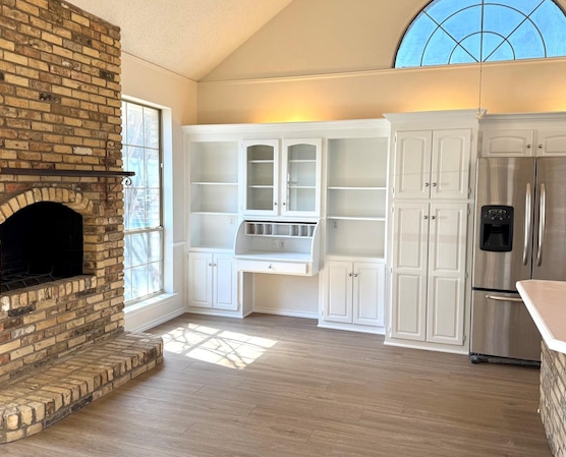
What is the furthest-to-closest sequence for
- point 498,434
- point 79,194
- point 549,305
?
1. point 79,194
2. point 498,434
3. point 549,305

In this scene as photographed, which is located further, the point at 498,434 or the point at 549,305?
the point at 498,434

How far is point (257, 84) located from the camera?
18.7 feet

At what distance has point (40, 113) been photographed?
3.44 m

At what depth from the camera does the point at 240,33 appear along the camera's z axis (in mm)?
5411

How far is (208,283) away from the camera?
225 inches

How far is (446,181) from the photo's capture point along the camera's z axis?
446cm

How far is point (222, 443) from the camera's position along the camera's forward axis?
290 centimetres

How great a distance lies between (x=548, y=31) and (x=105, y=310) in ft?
15.9

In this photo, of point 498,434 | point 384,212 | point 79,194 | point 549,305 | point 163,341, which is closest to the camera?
point 549,305

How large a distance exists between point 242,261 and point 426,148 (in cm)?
224

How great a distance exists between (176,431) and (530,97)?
4294 mm

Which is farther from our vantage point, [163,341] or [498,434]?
[163,341]

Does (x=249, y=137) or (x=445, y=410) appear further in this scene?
(x=249, y=137)

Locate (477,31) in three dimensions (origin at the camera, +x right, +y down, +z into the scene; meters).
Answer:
(1.95, -1.98, 4.94)

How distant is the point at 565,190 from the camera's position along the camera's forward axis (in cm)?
410

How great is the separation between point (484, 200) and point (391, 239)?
885 mm

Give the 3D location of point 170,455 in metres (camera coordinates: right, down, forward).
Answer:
(-0.63, 1.27, 2.76)

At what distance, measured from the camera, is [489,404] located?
3.50 m

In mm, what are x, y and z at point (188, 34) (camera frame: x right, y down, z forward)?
(-938, -1937, 4852)

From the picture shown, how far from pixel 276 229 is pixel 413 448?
3025 mm

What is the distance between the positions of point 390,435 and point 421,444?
191 millimetres

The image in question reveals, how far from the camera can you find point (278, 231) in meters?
5.51
